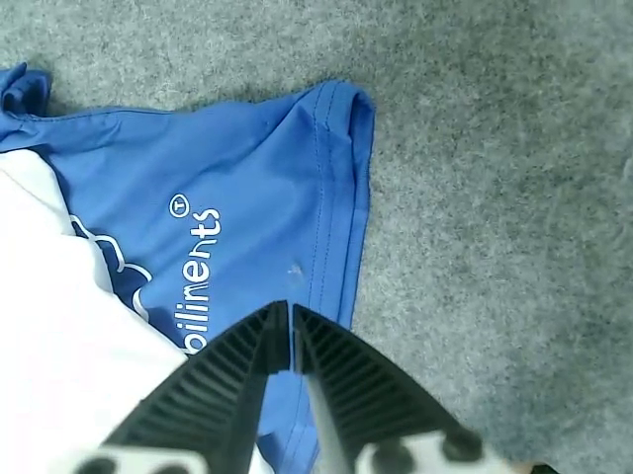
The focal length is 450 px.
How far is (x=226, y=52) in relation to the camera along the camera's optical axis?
224mm

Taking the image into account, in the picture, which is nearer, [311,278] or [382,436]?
[382,436]

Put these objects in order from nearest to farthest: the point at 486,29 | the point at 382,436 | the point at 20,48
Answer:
the point at 382,436 < the point at 486,29 < the point at 20,48

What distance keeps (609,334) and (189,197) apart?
0.755ft

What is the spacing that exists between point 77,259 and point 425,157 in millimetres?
188

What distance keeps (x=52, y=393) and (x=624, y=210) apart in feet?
1.077

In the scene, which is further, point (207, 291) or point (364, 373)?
point (207, 291)

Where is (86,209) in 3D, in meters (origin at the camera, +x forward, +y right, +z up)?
(0.243, -0.124, 0.016)

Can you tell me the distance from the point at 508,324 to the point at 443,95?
12.4cm

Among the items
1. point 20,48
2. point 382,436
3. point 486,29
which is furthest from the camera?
point 20,48

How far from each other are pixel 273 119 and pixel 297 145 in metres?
0.017

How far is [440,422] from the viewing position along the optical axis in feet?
0.280

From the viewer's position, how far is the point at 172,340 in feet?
0.844

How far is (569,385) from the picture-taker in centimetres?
24.1

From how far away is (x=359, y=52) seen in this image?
21.9cm

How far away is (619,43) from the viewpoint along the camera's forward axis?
20.6 centimetres

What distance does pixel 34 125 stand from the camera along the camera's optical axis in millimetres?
226

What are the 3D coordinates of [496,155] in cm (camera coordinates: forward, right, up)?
(22.2, 8.9, 4.1)

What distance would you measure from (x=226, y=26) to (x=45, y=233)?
142 mm

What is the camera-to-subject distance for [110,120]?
0.768 ft

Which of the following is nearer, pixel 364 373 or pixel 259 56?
pixel 364 373

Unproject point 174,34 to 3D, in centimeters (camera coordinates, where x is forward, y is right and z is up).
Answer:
(22.5, -7.1, 10.3)

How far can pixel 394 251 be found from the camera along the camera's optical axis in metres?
0.237
